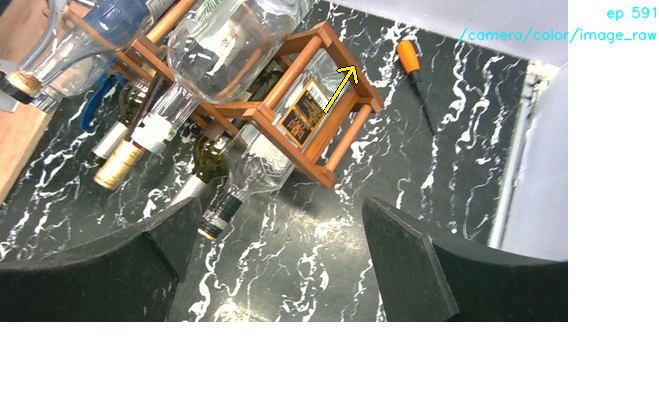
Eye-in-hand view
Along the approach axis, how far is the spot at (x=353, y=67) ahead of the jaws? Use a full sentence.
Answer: Counting only the direction the gripper points, the spot at (x=353, y=67) is ahead of the jaw tips by 0.207 m.
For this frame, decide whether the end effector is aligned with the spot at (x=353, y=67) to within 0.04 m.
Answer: no
